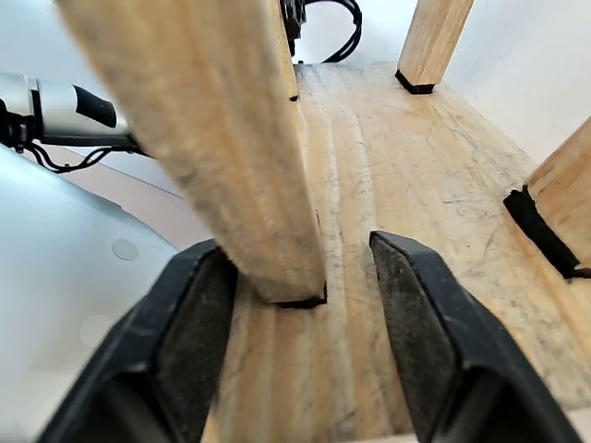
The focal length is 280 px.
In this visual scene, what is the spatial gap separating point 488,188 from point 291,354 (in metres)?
0.11

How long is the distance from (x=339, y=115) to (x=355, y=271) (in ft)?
0.39

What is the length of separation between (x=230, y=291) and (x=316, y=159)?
0.09 meters

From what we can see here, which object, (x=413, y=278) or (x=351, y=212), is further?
(x=351, y=212)

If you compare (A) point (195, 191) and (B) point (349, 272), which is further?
(B) point (349, 272)

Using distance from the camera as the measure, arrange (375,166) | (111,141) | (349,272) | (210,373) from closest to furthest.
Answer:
(210,373), (349,272), (375,166), (111,141)

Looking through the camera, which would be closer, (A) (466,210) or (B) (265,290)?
(B) (265,290)

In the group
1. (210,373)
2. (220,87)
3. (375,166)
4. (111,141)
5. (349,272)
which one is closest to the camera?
(220,87)

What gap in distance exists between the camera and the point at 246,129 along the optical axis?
0.05 meters

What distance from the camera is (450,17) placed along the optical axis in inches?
6.62

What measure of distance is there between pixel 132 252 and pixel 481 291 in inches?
10.01

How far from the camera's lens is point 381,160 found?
14.2 centimetres

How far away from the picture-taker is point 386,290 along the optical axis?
0.270 feet

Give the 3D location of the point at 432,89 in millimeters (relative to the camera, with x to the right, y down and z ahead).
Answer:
(96, -103, 205)

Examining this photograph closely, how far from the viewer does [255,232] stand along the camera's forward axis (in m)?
0.06

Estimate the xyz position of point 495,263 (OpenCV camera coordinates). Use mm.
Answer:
(67, 11, 96)

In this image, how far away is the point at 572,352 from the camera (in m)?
0.08

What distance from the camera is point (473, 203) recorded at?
0.12 m

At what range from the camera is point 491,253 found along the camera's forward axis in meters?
0.10

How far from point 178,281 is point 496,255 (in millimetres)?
102

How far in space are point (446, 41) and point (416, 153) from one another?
9.4 centimetres

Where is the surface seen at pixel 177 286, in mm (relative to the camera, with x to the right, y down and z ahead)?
(-27, 12, 61)

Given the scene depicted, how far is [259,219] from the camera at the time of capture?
0.06 m
